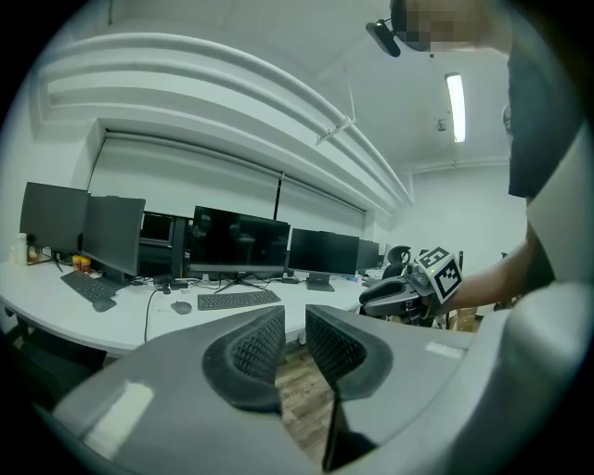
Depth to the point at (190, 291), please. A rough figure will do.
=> 626 mm.
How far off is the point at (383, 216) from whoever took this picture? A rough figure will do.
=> 2552 mm.
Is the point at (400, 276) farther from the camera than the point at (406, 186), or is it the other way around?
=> The point at (406, 186).
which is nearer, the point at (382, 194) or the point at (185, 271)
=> The point at (185, 271).
